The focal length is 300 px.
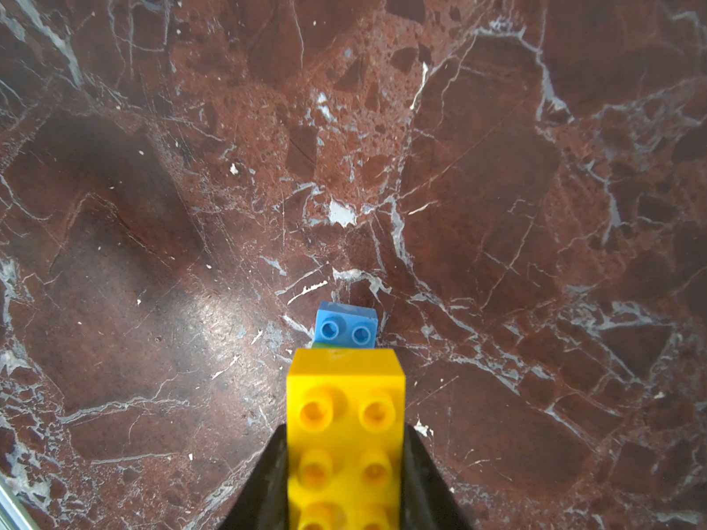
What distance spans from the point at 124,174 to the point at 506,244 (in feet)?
0.872

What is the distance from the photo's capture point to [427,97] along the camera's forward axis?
7.69 inches

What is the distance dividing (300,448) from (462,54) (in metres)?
0.220

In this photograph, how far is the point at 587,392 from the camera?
21.8 centimetres

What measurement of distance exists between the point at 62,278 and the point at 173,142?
0.414 ft

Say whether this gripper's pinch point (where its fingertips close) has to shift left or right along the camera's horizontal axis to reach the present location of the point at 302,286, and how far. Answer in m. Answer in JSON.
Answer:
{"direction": "left", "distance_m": 0.034}

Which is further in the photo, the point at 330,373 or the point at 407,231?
the point at 407,231

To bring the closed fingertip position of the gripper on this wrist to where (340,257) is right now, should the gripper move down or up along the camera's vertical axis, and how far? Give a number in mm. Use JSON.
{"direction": "up", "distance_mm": 56}

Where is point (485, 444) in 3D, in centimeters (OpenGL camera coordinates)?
(9.7, -12.3, -22.3)

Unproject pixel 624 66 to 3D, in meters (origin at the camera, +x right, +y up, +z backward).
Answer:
(0.168, 0.115, -0.193)

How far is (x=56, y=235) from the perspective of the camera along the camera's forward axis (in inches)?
8.11

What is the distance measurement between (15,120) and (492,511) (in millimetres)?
433

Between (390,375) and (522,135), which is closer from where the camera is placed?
(390,375)

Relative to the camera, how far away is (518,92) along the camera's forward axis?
0.195m

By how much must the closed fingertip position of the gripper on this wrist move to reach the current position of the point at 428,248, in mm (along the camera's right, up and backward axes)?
(54, 62, -112)

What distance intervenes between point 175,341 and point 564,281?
27.8 cm

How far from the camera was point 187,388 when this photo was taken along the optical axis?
0.219 metres

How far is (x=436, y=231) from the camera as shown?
8.08 inches

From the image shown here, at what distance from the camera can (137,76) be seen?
7.62 inches

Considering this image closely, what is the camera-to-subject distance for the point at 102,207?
20.4cm

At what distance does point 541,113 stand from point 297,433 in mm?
223

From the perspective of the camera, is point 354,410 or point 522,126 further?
point 522,126

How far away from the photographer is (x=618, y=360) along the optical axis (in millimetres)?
215

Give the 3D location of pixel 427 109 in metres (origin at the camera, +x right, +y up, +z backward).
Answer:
(0.048, 0.094, -0.196)

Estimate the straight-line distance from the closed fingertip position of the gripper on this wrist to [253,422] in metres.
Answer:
0.158
